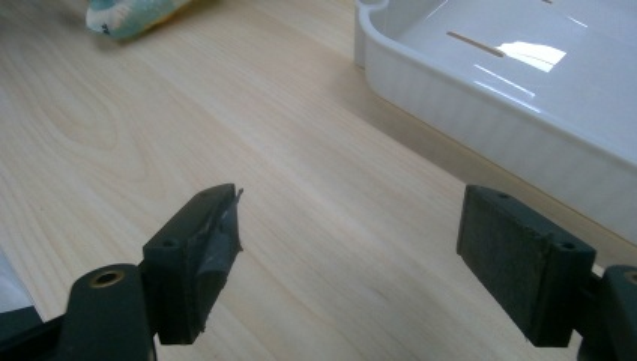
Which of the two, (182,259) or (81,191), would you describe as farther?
(81,191)

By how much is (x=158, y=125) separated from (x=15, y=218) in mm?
75

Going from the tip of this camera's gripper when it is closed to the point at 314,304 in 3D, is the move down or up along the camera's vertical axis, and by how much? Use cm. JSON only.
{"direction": "down", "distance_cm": 4.1}

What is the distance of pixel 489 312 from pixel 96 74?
0.785ft

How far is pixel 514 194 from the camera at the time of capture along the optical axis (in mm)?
145

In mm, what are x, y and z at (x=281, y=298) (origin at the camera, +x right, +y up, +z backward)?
(-14, -46, -127)

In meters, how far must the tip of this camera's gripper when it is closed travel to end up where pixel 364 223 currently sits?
0.03

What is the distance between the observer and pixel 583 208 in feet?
0.44

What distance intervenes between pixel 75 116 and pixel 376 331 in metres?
0.19

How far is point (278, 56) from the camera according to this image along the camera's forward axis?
7.68 inches

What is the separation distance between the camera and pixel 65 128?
17.5 cm

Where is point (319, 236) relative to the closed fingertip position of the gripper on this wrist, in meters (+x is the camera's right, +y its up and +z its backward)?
(-0.008, -0.017, -0.026)

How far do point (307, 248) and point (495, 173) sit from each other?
0.303 feet

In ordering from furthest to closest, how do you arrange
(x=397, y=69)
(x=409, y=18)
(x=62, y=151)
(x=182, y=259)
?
(x=409, y=18)
(x=62, y=151)
(x=397, y=69)
(x=182, y=259)

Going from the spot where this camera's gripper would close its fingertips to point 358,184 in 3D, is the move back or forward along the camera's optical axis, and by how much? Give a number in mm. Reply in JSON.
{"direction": "forward", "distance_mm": 38}

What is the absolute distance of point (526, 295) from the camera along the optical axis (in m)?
0.07

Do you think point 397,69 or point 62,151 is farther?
point 62,151

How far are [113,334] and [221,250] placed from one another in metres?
0.03

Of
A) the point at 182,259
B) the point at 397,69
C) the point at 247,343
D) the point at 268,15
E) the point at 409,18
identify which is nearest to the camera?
the point at 182,259

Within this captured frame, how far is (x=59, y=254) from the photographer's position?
0.458ft

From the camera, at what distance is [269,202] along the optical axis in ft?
0.48

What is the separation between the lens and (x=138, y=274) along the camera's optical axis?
0.06 metres

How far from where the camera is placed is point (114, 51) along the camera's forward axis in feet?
0.67

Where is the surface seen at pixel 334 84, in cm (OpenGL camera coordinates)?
(0.9, 5.3, -18.2)

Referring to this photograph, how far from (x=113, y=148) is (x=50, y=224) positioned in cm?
4.5

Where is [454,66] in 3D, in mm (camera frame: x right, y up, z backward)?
(78, 64, -185)

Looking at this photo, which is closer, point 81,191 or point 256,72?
point 81,191
